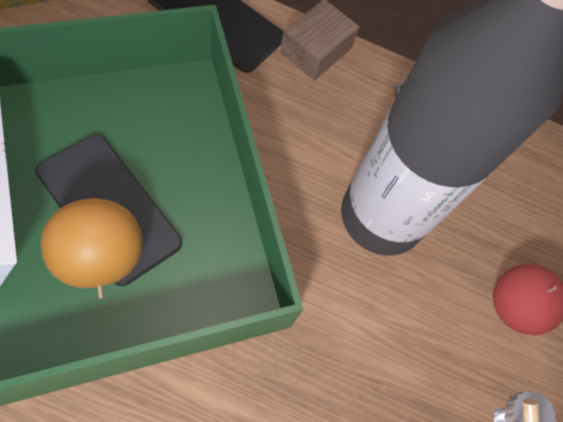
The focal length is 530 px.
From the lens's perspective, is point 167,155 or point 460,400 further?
point 167,155

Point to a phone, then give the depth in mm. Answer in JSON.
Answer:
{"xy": [113, 182], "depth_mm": 494}

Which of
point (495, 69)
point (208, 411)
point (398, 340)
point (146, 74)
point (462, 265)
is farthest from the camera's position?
point (146, 74)

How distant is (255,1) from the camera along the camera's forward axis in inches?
24.09

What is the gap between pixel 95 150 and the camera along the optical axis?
0.505 metres

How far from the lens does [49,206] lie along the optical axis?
1.598 ft

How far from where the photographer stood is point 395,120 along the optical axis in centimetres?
36.3

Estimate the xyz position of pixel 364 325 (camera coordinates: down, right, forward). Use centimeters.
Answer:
(10.4, 7.5, 48.0)

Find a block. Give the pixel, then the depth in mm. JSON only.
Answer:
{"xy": [318, 39], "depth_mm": 556}

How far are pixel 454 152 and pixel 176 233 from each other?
0.857ft

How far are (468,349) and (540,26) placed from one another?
31.6 cm

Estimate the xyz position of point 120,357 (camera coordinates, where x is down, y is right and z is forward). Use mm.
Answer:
(103, -112, 377)

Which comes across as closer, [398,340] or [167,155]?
[398,340]

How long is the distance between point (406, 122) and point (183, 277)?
0.799 ft

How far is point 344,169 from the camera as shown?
54.0 cm

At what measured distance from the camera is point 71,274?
403mm

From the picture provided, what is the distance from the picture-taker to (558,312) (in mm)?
447

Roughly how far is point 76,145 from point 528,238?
1.487ft

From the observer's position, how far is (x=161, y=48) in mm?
535
